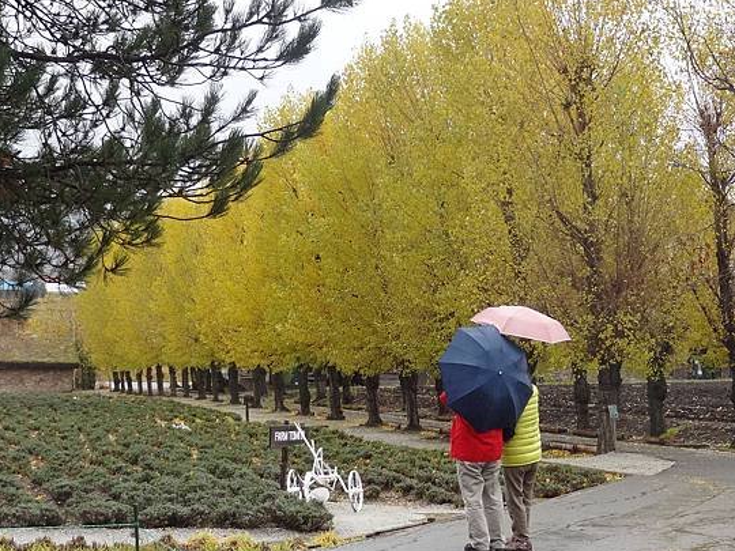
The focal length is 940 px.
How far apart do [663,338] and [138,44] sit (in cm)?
1528

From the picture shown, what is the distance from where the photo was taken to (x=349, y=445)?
19427mm

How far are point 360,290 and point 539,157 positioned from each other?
318 inches

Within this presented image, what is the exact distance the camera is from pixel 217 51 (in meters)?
7.43

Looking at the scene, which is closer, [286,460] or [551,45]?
[286,460]

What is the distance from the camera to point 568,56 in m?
18.3

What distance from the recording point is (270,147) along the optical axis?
7726mm

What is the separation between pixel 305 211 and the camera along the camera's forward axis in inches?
1124

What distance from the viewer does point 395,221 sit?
2265cm

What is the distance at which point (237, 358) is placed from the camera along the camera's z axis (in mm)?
35109

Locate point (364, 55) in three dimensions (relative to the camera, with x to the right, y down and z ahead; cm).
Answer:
(-9, -610, 2612)

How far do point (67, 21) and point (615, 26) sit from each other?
43.7 feet

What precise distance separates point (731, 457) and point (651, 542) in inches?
390

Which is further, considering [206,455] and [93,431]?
[93,431]

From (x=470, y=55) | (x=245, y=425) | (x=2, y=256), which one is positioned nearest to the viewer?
(x=2, y=256)

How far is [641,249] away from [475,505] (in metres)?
11.6

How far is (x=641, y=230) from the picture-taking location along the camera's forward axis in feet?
59.0

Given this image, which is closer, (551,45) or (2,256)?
(2,256)

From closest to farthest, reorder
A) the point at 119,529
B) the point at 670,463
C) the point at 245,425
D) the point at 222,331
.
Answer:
the point at 119,529 < the point at 670,463 < the point at 245,425 < the point at 222,331

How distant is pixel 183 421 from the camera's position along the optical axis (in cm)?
2640

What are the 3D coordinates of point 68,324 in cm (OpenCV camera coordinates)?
(-2151, 353, 6775)

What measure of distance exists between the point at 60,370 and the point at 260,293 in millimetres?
35327

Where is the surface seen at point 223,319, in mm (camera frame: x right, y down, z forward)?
(-5421, 1645, 35576)
